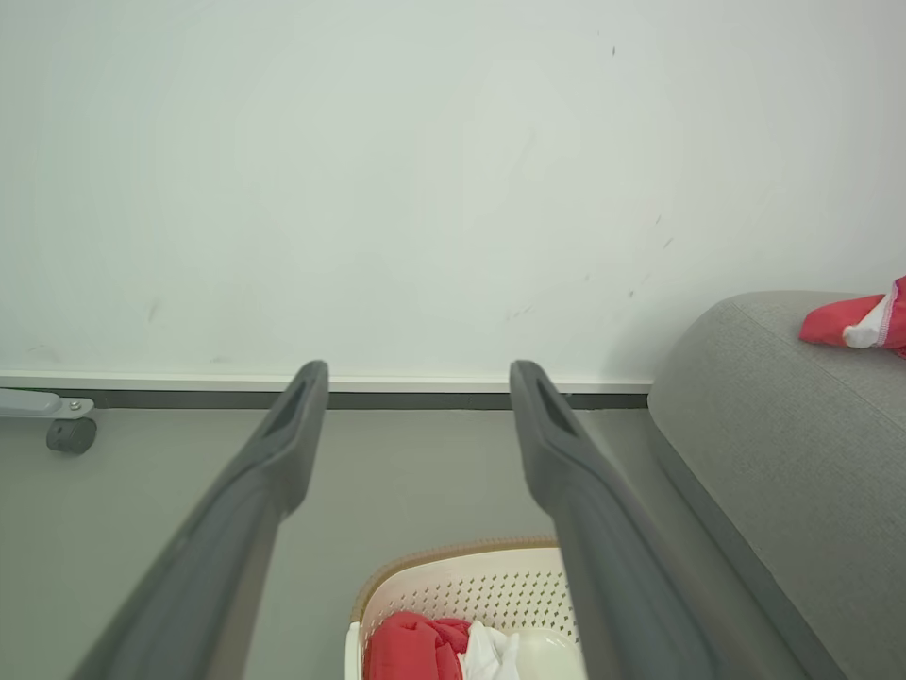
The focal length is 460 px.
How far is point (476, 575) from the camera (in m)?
0.484
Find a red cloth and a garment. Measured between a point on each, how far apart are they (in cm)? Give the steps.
Red cloth: pixel (416, 643), depth ≈ 41.8 cm
Garment: pixel (500, 650), depth ≈ 47.6 cm
Difference across the image ≈ 9.8 cm
Depth difference = 47.6 - 41.8 = 5.8 cm
Straight-line distance = √(difference across the image² + depth difference²) = √(9.8² + 5.8²) = 11.4 cm
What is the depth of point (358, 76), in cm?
54.8
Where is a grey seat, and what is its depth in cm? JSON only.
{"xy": [840, 456], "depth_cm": 46.2}
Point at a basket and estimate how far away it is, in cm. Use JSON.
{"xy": [492, 582], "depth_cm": 49.6}
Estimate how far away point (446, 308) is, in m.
0.744
